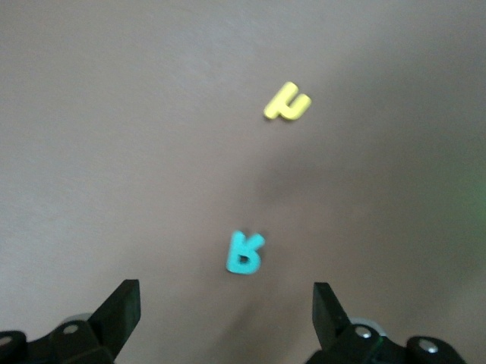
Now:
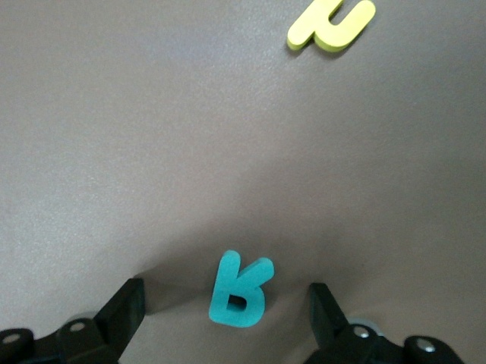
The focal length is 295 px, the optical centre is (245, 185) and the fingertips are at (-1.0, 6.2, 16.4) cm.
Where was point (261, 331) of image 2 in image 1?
[259, 276]
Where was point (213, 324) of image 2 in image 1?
[229, 273]
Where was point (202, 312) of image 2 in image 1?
[221, 265]
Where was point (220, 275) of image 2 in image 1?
[231, 244]
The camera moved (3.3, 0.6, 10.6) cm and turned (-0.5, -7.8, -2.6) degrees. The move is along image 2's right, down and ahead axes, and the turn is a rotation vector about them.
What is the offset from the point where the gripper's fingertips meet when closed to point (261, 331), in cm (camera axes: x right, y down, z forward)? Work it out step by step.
Same point in image 1: (259, 276)
Lens distortion: small
Without the rotation = (259, 276) rotated by (0.5, 7.8, 2.6) degrees = (295, 276)
Shift in y = 276 - 331 = -55 px
Pixels from centre = 276 - 185 = 91 px
Depth = (focal length · move down - pixels from centre · move ahead) / shift = (295 · 0.6 - 91 · 10.6) / (-55) = (177 - 964.6) / (-55) = -787.6 / (-55) = 14.3 cm
Right of the camera = (x - centre x) · depth / focal length = (261 - 245) · 14.3 / 295 = 0.8 cm
Down from the camera = (y - centre y) · depth / focal length = (331 - 185) · 14.3 / 295 = 7.1 cm
From the fingertips = (right, down, depth) - fingertips = (0.8, 7.1, 14.3) - (-1.0, 6.2, 16.4) = (1.8, 0.9, -2.1) cm
Is that point where the fingertips would close? yes
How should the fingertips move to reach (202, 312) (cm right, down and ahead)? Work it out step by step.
Same point in image 1: (221, 265)
Lens distortion: small
Without the rotation = (221, 265) rotated by (0.5, 7.8, 2.6) degrees = (258, 262)
Shift in x = 258 - 202 = 56 px
Pixels from centre = 258 - 245 = 13 px
Depth = (focal length · move right - pixels from centre · move ahead) / shift = (295 · 3.3 - 13 · 10.6) / 56 = (973.5 - 137.8) / 56 = 835.7 / 56 = 14.9 cm
Right of the camera = (x - centre x) · depth / focal length = (202 - 245) · 14.9 / 295 = -2.2 cm
Down from the camera = (y - centre y) · depth / focal length = (312 - 185) · 14.9 / 295 = 6.4 cm
From the fingertips = (right, down, depth) - fingertips = (-2.2, 6.4, 14.9) - (-1.0, 6.2, 16.4) = (-1.2, 0.2, -1.5) cm
Is that point where the fingertips would close? yes
